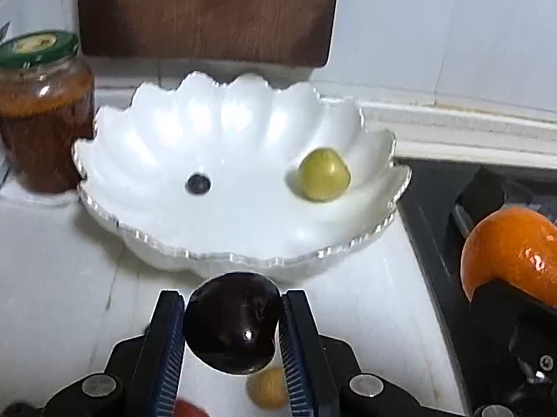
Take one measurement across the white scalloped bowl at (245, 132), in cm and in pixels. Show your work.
True span ~ 26.9 cm
Edges: (77, 168), (407, 184)
Span in pixels = sqrt((407 - 77)**2 + (184 - 168)**2) = 330 px
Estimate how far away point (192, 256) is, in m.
0.275
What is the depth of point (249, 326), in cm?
10.9
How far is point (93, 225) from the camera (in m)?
0.382
